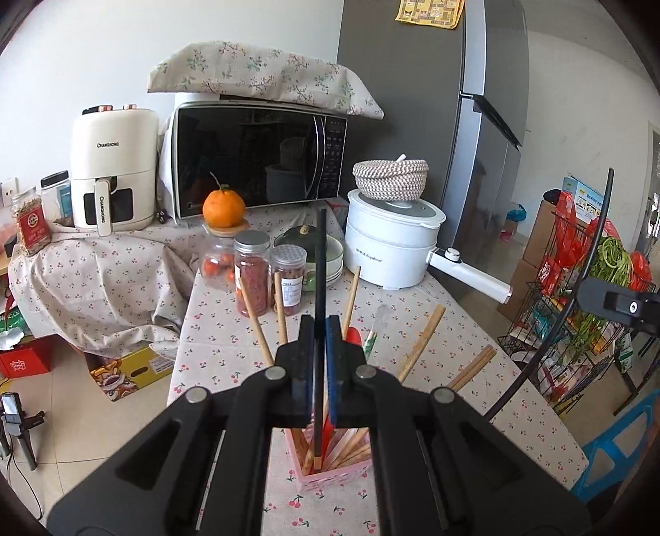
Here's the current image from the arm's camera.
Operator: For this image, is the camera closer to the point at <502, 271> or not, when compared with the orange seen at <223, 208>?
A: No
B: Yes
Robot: A: No
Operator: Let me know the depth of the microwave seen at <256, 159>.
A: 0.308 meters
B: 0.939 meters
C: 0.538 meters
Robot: C: 0.538 meters
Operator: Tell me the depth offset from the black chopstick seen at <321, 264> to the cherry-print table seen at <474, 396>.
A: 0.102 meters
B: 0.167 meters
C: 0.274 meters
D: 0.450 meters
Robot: B: 0.167 meters
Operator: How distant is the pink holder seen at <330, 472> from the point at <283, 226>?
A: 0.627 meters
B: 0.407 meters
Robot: A: 0.627 meters
